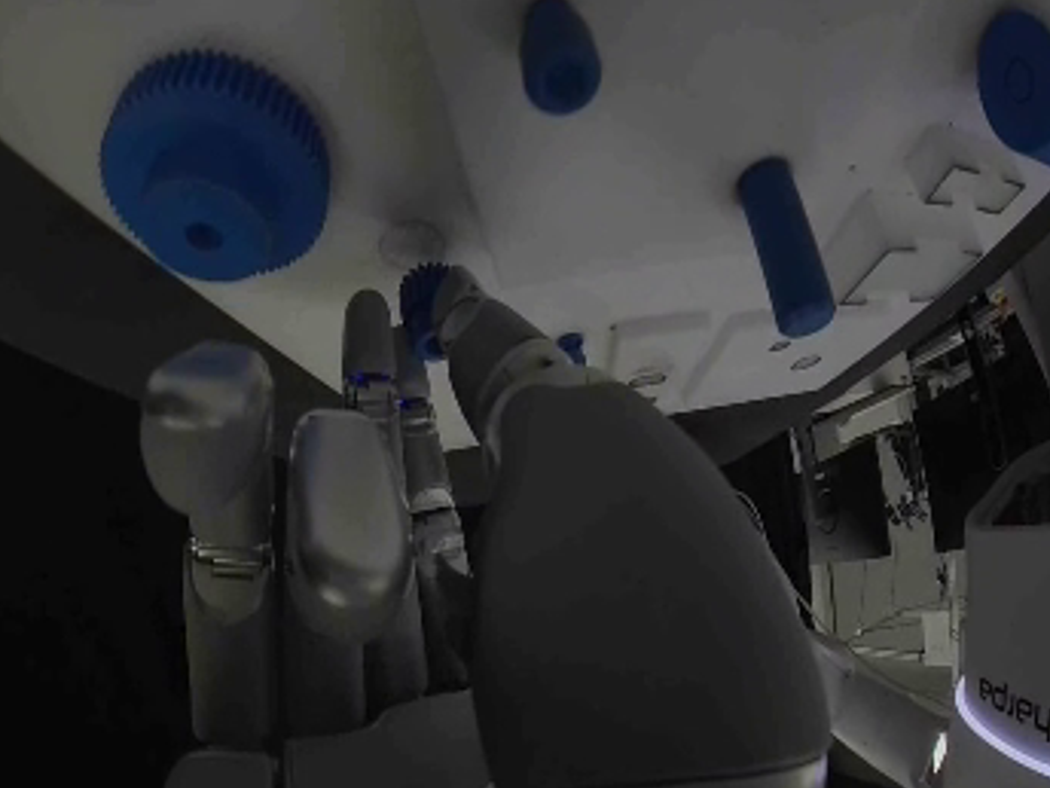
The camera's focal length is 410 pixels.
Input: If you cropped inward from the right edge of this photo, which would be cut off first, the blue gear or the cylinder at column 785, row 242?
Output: the cylinder
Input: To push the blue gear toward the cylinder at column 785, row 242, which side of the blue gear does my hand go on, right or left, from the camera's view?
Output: left
